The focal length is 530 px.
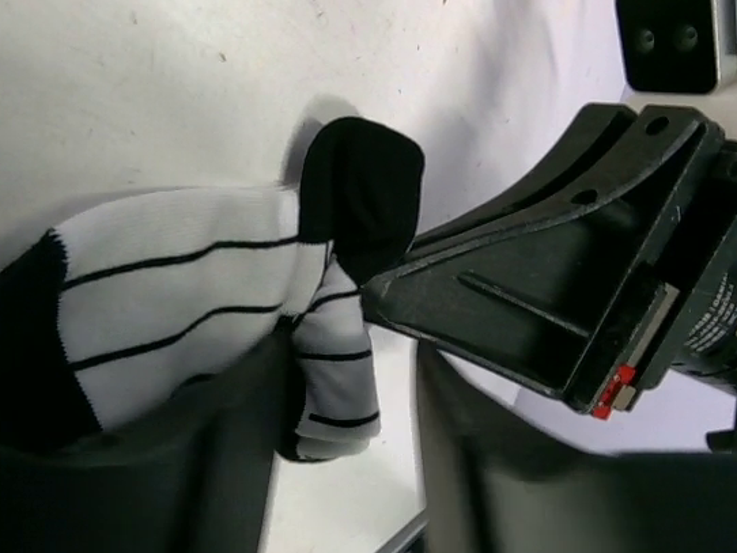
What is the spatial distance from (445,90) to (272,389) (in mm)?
151

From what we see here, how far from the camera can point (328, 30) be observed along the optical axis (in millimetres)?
141

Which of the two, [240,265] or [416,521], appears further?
[416,521]

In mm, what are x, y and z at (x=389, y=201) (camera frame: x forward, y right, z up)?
(148, 6, 21)

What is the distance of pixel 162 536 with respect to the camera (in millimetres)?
61

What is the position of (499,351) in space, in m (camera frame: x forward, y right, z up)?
(0.174, 0.043, -0.025)

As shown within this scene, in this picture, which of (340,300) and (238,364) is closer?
(238,364)

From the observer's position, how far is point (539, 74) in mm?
332

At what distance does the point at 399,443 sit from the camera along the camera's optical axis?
0.316 meters

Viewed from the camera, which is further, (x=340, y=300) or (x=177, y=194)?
(x=340, y=300)

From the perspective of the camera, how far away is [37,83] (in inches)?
3.27

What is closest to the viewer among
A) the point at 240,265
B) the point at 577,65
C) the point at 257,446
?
the point at 257,446

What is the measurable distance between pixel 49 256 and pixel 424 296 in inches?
3.99

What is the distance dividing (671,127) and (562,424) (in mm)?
664

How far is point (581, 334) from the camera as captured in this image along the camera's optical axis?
17.1cm

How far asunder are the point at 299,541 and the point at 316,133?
17.8 centimetres

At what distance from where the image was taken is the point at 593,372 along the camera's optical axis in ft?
0.553

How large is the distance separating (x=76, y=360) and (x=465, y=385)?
0.076 metres

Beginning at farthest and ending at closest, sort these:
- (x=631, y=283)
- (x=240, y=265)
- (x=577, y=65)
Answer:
(x=577, y=65), (x=631, y=283), (x=240, y=265)

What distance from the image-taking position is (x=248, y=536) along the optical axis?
9.9 centimetres

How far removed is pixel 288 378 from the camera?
14.1cm

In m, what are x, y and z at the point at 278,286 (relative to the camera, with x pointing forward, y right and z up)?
(0.134, -0.023, -0.002)

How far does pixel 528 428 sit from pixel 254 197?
0.084 metres
